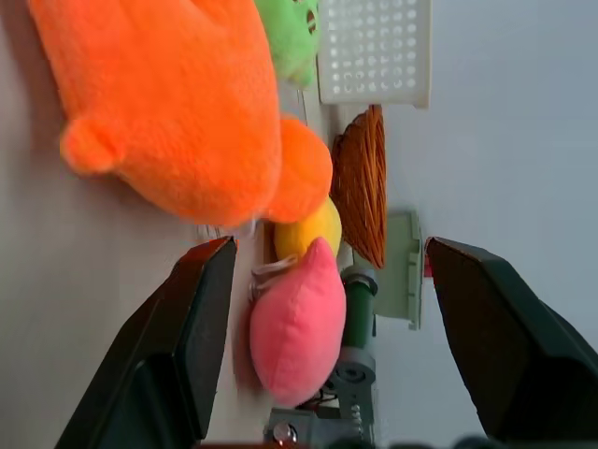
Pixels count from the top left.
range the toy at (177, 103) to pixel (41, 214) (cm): 5
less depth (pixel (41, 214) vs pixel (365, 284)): pixel (41, 214)
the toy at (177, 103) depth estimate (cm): 10
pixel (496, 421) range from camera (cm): 7
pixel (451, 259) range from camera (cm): 9
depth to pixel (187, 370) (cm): 6
